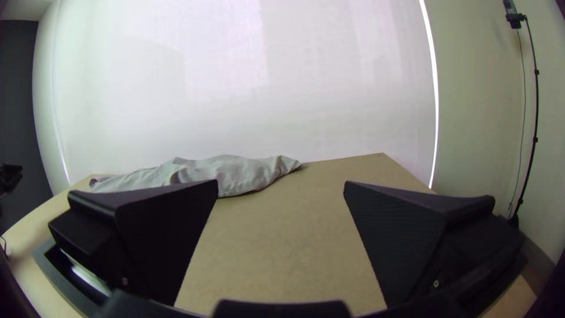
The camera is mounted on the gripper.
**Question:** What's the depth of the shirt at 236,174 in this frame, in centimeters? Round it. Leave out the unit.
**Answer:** 45

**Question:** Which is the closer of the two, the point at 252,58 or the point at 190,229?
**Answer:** point at 190,229

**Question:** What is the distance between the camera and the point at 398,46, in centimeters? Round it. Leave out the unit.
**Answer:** 52

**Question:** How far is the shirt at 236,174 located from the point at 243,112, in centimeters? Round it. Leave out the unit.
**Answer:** 20

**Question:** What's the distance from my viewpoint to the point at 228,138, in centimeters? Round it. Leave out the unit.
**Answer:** 59

